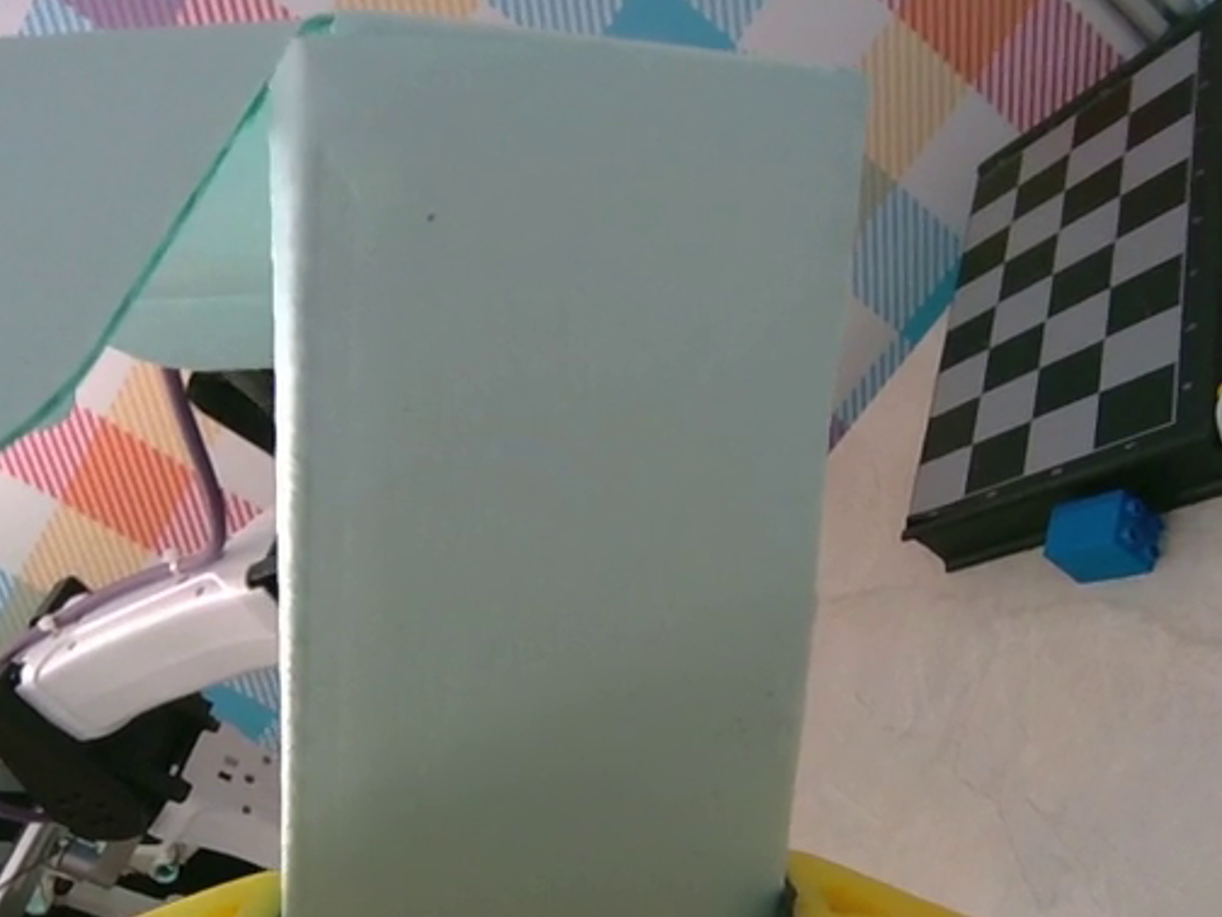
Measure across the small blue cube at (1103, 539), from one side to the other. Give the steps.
Real span ≈ 4.3 cm
Edge pixels: (1097, 496), (1110, 577)
Apparent span = √((1110 - 1097)² + (577 - 496)²) = 82 px
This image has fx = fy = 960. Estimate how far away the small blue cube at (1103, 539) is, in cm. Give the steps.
Depth = focal length · real span / apparent span = 960 · 4.3 / 82 = 50.3 cm
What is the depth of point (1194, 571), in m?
0.454
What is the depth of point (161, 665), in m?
0.450
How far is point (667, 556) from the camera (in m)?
0.072
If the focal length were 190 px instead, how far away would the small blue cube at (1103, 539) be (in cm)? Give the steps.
Depth = focal length · real span / apparent span = 190 · 4.3 / 82 = 10.0 cm
